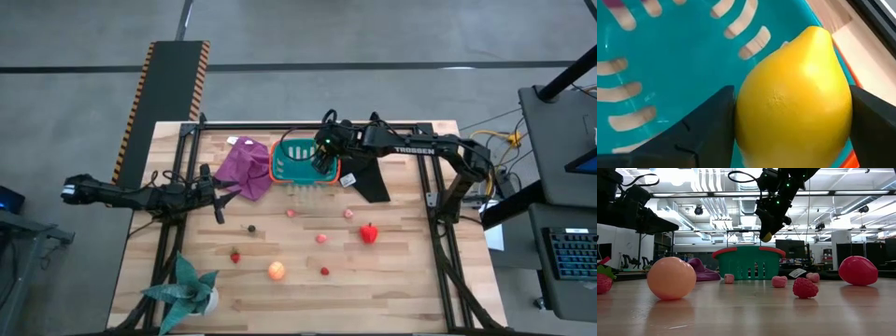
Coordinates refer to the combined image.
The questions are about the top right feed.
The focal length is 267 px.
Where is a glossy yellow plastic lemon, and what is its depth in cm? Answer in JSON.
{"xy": [793, 109], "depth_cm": 8.4}
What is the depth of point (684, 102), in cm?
24.4
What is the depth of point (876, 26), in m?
0.292
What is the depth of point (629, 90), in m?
0.239
